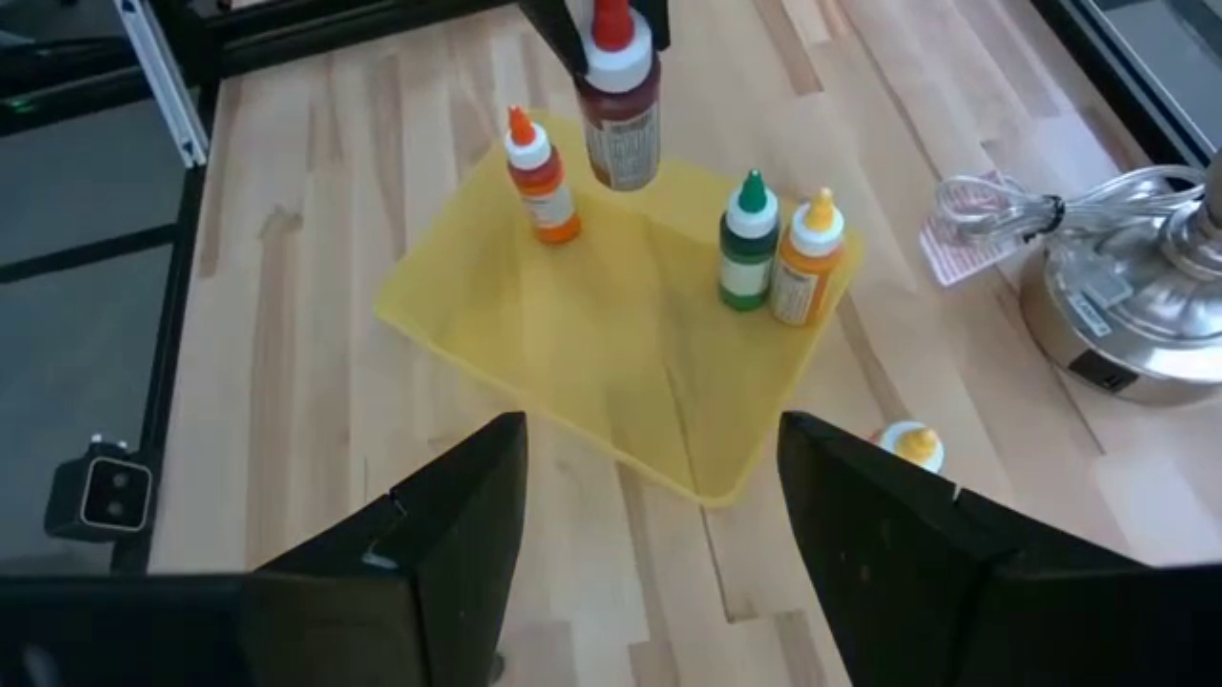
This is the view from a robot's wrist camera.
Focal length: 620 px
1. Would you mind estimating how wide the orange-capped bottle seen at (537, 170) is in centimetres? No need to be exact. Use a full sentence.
The orange-capped bottle seen at (537, 170) measures 3 centimetres across.
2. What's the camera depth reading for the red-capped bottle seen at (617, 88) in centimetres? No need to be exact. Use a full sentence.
Looking through the camera, the red-capped bottle seen at (617, 88) is about 23 centimetres away.
